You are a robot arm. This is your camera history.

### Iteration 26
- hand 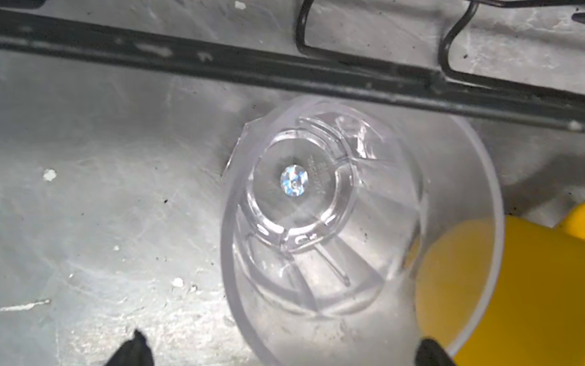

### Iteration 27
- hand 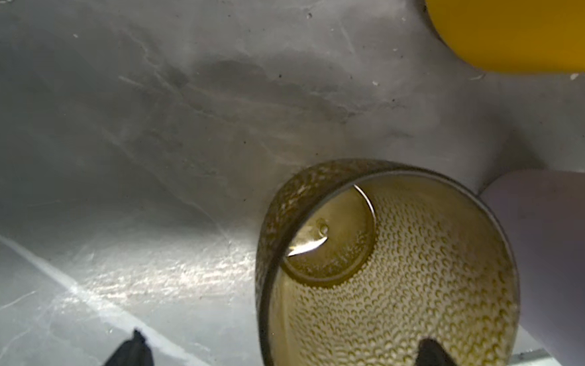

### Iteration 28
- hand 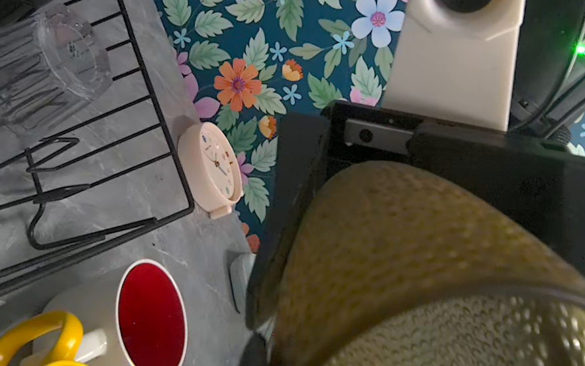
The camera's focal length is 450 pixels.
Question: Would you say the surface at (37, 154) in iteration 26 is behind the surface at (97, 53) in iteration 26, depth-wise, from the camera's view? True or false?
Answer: true

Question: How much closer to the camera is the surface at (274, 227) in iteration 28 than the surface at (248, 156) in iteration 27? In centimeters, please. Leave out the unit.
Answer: 3.4


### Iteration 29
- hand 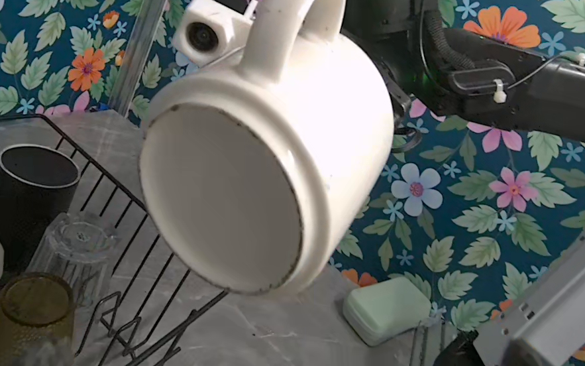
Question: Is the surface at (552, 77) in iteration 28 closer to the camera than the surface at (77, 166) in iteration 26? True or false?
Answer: false

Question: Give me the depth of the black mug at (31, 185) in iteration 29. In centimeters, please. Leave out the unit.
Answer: 42.4

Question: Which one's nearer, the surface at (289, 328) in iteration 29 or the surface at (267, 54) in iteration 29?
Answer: surface at (267, 54) in iteration 29

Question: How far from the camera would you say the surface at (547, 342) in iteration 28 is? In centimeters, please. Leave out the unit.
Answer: 10.8

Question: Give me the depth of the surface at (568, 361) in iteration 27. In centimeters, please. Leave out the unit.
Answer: 15.2

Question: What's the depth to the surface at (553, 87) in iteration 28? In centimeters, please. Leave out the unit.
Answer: 23.2

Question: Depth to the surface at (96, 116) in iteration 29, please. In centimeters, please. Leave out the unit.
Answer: 86.2

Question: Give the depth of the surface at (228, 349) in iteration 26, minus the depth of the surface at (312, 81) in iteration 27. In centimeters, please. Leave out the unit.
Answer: 2.9

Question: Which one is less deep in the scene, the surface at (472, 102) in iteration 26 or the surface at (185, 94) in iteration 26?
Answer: surface at (472, 102) in iteration 26

